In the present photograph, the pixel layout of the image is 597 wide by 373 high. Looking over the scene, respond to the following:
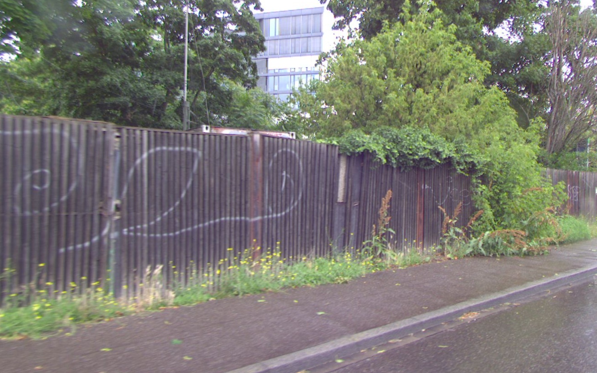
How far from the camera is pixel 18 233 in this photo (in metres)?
4.59

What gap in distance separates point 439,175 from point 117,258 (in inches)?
261

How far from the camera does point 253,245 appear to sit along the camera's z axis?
640 centimetres

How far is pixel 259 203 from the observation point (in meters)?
6.47

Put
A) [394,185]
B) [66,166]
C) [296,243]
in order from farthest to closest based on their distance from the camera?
[394,185] → [296,243] → [66,166]

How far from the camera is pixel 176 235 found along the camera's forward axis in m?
5.66

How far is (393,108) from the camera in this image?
11663 mm

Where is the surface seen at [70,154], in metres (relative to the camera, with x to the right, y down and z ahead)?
(-2.36, -0.32, 4.77)

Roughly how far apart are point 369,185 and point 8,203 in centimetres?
529

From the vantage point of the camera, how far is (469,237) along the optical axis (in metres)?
10.2

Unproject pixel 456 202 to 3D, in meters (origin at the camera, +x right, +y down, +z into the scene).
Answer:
(3.50, 0.35, 9.82)

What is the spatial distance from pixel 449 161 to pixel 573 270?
124 inches

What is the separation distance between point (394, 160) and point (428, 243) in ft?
7.39

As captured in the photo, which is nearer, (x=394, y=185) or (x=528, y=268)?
(x=394, y=185)

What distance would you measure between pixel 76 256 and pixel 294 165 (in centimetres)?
319

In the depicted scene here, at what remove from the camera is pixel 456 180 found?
9825 millimetres

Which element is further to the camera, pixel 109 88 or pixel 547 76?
pixel 109 88

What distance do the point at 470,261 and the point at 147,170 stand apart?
5.96 meters

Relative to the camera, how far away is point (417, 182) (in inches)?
352

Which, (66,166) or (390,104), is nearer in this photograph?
(66,166)

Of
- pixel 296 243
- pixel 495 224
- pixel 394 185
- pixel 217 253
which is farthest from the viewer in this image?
pixel 495 224

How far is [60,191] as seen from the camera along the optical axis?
15.7 feet

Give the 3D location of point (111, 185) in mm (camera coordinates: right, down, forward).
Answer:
(-2059, -15, 5052)
